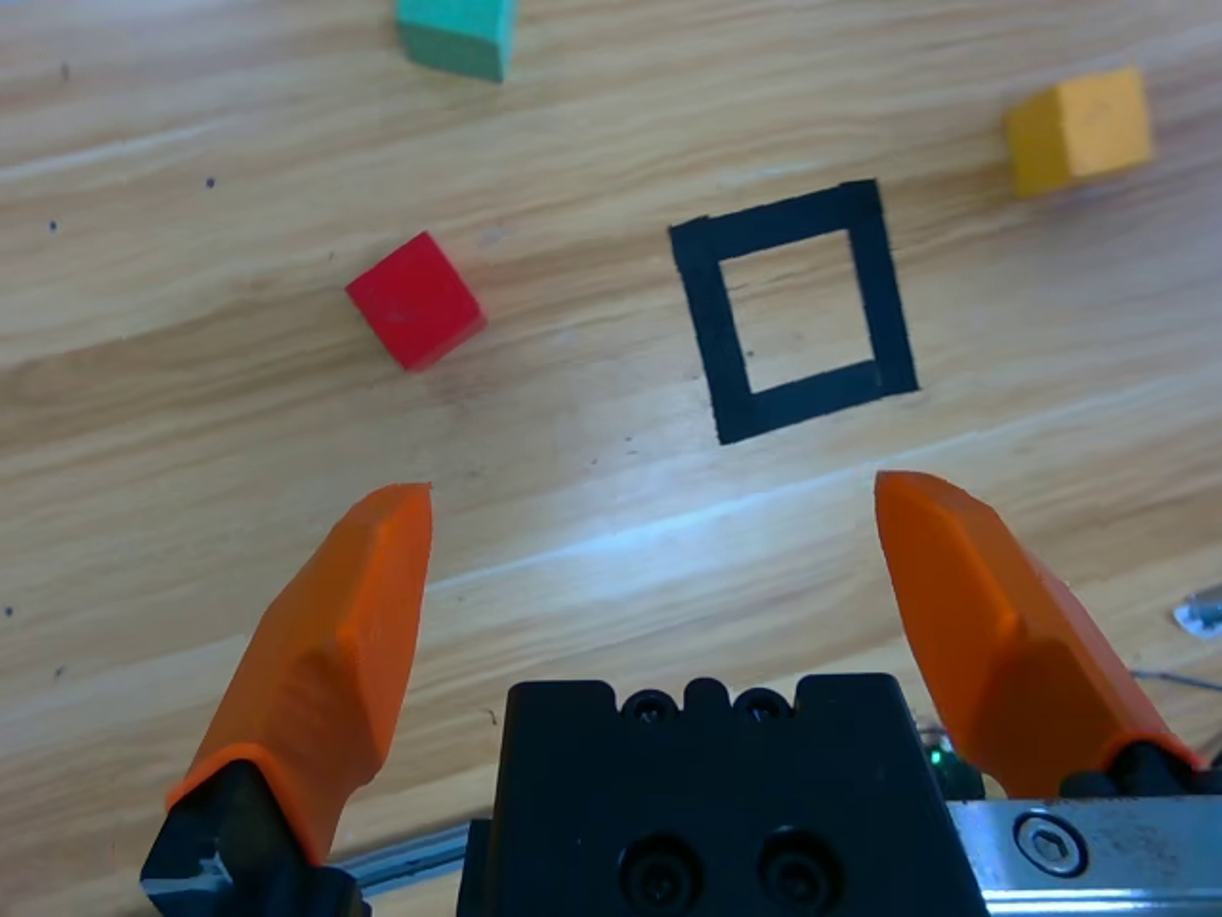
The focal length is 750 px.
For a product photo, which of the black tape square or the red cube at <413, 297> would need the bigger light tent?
the black tape square
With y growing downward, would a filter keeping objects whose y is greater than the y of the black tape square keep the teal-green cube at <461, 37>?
no
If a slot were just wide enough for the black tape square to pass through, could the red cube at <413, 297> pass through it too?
yes
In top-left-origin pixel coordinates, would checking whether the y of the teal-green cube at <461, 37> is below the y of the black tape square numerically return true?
yes
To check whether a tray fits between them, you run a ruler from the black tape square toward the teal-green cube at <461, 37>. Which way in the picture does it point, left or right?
left
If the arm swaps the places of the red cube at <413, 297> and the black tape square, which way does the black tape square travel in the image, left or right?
left
